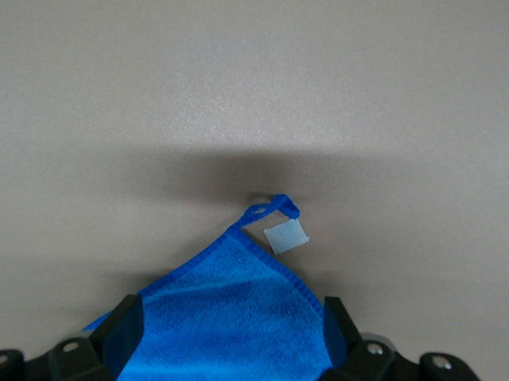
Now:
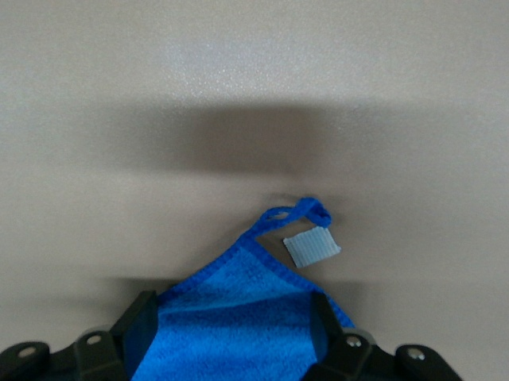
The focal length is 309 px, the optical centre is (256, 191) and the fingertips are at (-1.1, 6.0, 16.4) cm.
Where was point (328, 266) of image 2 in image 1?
[300, 253]
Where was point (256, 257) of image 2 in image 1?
[241, 243]
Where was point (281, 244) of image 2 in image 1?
[262, 234]
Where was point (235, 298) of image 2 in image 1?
[224, 278]
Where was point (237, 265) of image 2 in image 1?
[226, 250]
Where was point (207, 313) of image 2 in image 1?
[199, 293]
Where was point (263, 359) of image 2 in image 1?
[245, 334]
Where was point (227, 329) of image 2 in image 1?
[216, 307]
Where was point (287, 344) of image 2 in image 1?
[265, 321]
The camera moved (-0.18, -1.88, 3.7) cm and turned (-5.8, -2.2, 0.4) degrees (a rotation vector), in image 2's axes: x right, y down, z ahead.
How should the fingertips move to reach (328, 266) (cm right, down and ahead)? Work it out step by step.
In image 1: (300, 253)
Lens distortion: small
With the camera's turn undone = (300, 253) rotated by (5.8, 2.2, -0.4) degrees = (312, 221)
Parallax in y = 221 - 266 = -45 px
Pixels from centre = 221 - 191 = 30 px
Depth = (focal length * move down - pixels from centre * move ahead) / parallax = (309 * (-1.88) - 30 * 3.7) / (-45) = (-580.92 - 111) / (-45) = -691.92 / (-45) = 15.4 cm
Right of the camera = (x - centre x) * depth / focal length = (328 - 256) * 15.4 / 309 = 3.6 cm
Down from the camera = (y - centre y) * depth / focal length = (266 - 191) * 15.4 / 309 = 3.7 cm
Offset = (right, down, depth) - fingertips = (3.6, 3.7, 15.4) - (-1.1, 6.0, 16.4) = (4.7, -2.3, -1.0) cm
Between the fingers? no
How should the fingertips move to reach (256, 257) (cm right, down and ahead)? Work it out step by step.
In image 1: (241, 243)
Lens distortion: small
With the camera's turn undone = (241, 243) rotated by (5.8, 2.2, -0.4) degrees = (253, 211)
Parallax in y = 211 - 257 = -46 px
Pixels from centre = 211 - 191 = 20 px
Depth = (focal length * move down - pixels from centre * move ahead) / parallax = (309 * (-1.88) - 20 * 3.7) / (-46) = (-580.92 - 74) / (-46) = -654.92 / (-46) = 14.2 cm
Right of the camera = (x - centre x) * depth / focal length = (256 - 256) * 14.2 / 309 = 0.0 cm
Down from the camera = (y - centre y) * depth / focal length = (257 - 191) * 14.2 / 309 = 3.0 cm
Offset = (right, down, depth) - fingertips = (0.0, 3.0, 14.2) - (-1.1, 6.0, 16.4) = (1.1, -3.0, -2.2) cm
Between the fingers? no
